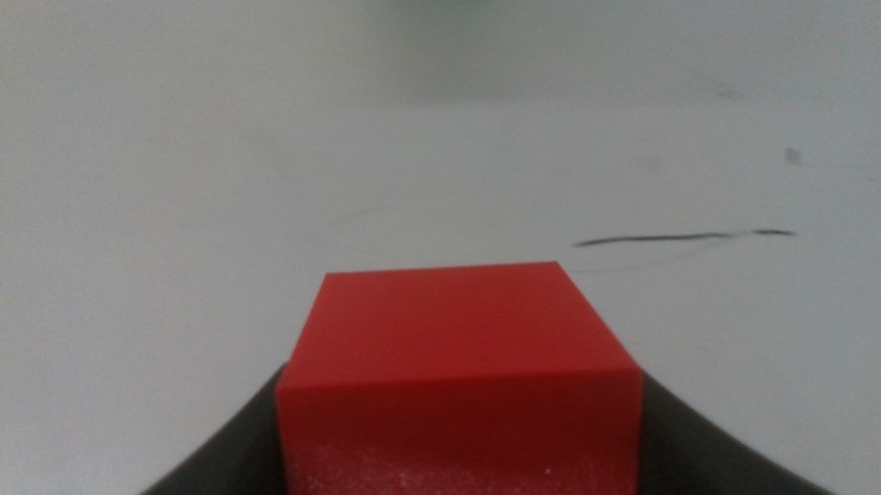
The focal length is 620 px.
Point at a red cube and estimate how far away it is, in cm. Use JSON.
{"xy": [460, 391], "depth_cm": 8.6}
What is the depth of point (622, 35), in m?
0.206
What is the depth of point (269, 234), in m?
0.209
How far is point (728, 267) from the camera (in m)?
0.228
